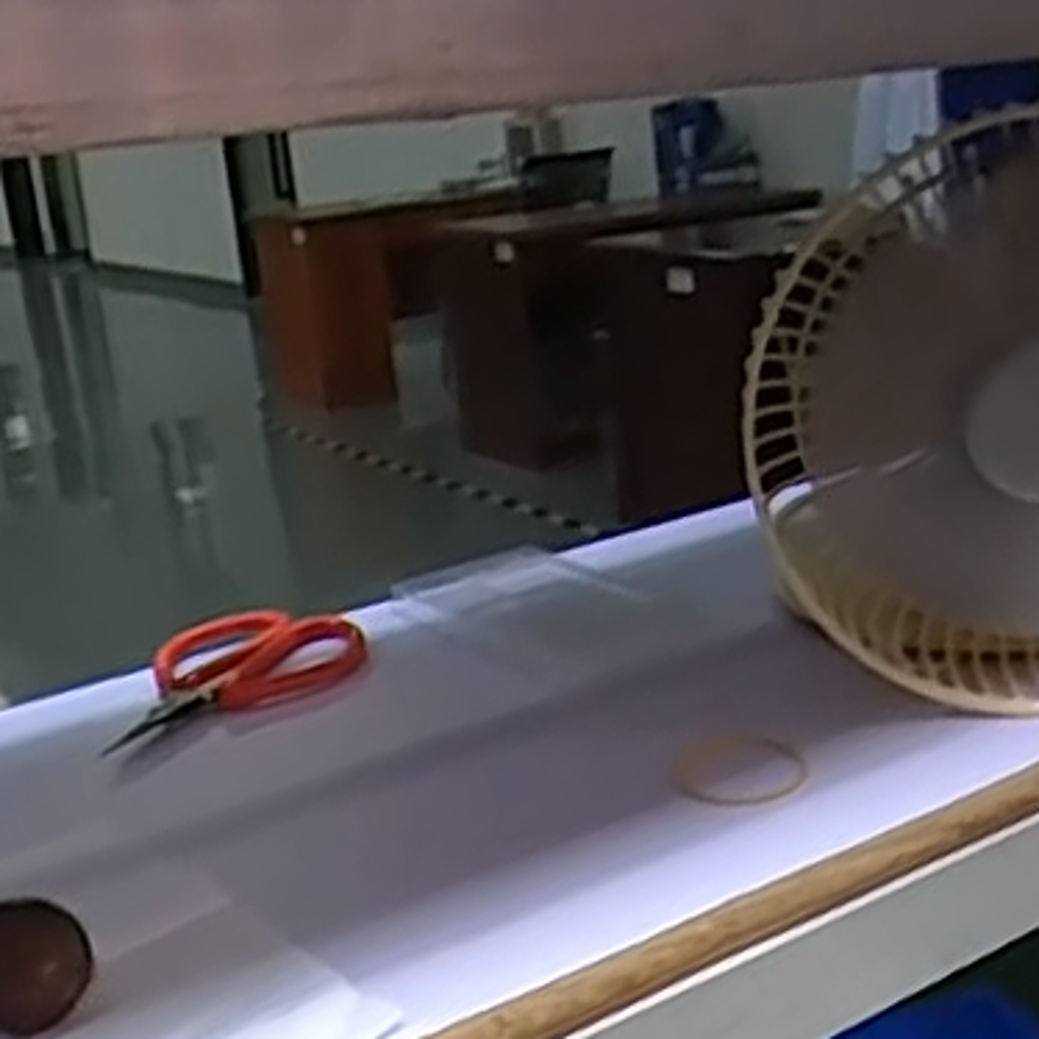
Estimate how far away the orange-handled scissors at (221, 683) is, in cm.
63.5
